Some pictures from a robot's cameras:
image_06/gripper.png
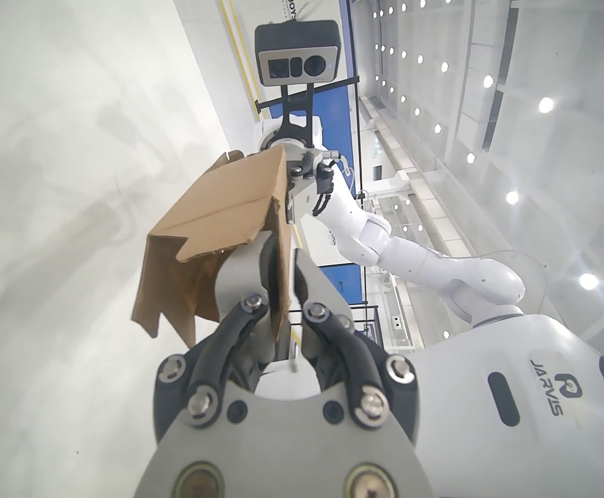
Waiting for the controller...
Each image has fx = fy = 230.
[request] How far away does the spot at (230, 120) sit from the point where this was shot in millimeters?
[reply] Maybe 1926 mm.
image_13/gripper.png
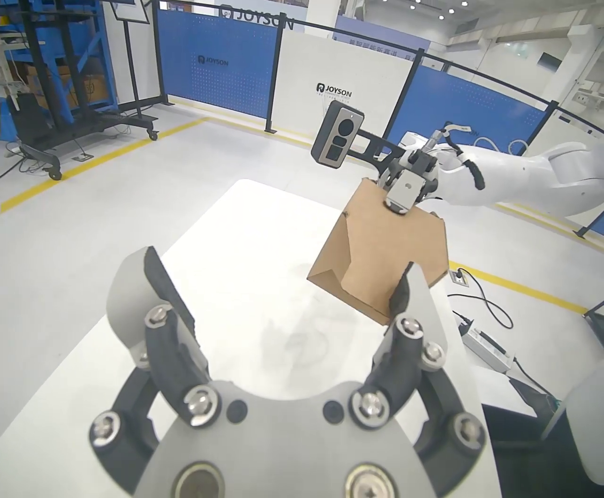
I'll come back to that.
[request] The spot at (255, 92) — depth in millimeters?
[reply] The spot at (255, 92) sits about 2678 mm away.
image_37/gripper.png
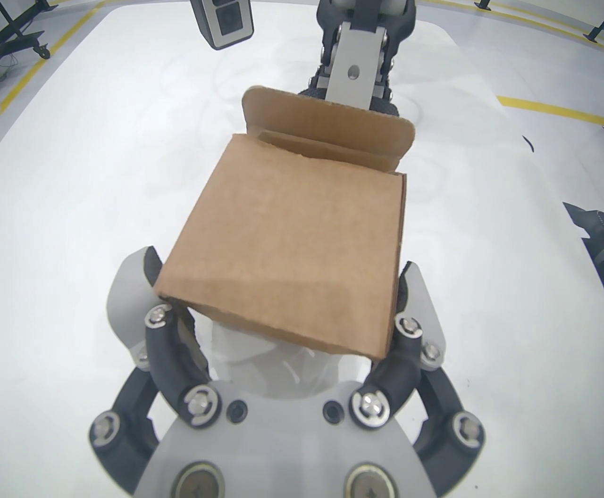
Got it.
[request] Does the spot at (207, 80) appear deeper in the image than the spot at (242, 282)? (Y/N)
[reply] Y
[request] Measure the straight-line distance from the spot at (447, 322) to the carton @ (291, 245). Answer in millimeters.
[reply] Best guess: 139 mm.
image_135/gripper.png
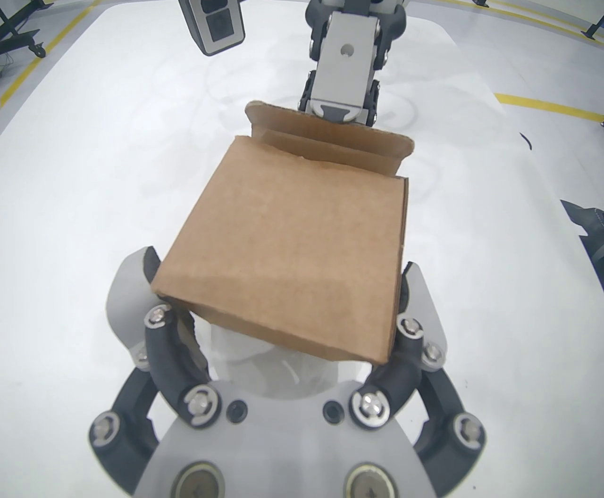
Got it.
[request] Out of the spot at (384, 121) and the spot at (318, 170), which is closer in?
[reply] Closer: the spot at (318, 170)
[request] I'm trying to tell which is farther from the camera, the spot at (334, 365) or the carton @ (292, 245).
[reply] The spot at (334, 365) is deeper.
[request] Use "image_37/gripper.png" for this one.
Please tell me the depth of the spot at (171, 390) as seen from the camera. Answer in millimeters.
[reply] Roughly 63 mm.
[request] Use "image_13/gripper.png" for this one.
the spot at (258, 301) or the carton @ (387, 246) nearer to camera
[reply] The carton @ (387, 246) is closer.
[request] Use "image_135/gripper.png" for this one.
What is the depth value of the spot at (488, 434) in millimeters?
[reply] Looks like 124 mm.
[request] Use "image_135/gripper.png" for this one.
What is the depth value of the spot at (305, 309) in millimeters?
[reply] I'd estimate 72 mm.
